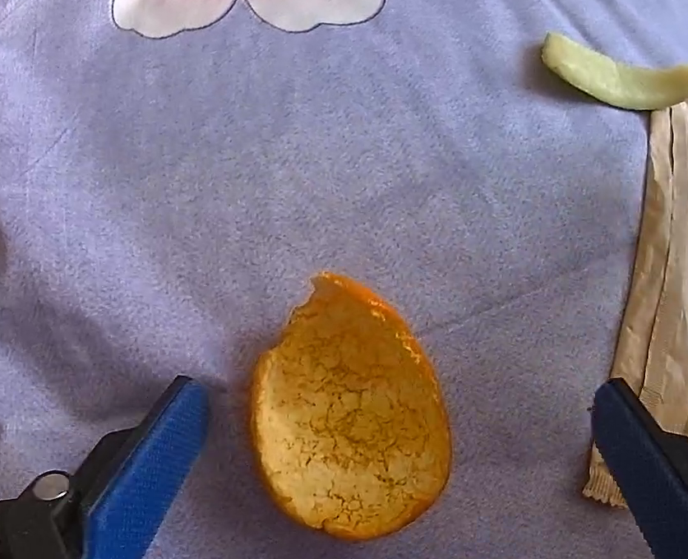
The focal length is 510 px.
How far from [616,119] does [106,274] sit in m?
0.199

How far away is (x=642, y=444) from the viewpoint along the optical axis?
82 millimetres

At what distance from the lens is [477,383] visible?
13.6 cm

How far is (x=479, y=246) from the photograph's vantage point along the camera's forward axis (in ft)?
0.499

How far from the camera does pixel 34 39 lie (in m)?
0.160

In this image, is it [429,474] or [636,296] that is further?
[636,296]

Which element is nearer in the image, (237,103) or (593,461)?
(593,461)

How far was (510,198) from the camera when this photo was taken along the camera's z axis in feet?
0.523

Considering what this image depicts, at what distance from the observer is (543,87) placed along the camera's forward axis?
183mm

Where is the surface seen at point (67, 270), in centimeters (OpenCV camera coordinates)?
(-8.1, -0.1, 13.3)

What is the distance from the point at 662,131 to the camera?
0.182m

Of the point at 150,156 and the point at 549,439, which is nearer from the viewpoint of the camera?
the point at 549,439

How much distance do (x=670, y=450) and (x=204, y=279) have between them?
122mm

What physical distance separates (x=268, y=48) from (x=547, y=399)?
156mm

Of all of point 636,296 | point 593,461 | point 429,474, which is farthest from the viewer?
point 636,296

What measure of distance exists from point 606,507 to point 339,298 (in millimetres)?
101

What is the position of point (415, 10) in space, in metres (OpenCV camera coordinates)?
(0.029, -0.115, 0.193)

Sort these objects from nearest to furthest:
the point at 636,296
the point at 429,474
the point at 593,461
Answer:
the point at 429,474, the point at 593,461, the point at 636,296

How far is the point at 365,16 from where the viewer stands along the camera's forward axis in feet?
0.614

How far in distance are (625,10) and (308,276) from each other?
0.768ft

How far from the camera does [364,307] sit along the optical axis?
0.115 metres

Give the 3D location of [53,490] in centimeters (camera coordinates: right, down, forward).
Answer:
(-5.0, 3.6, 7.0)
